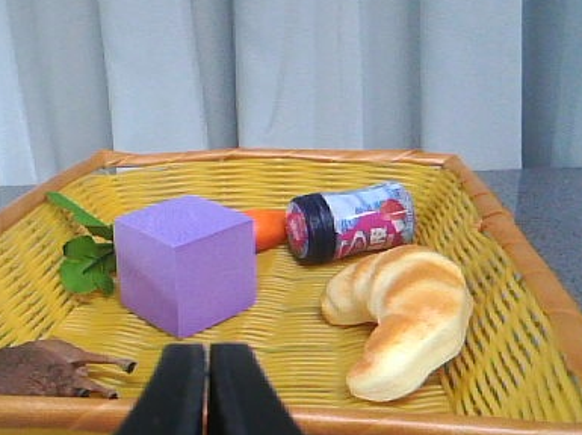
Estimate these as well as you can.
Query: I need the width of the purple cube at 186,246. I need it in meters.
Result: 0.081m
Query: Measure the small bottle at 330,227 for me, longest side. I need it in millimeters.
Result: 85mm
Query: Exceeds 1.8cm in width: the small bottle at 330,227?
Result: yep
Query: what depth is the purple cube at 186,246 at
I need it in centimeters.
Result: 40.0cm
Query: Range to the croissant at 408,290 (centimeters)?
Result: 34.9cm
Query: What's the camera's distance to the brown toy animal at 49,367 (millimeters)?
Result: 325mm
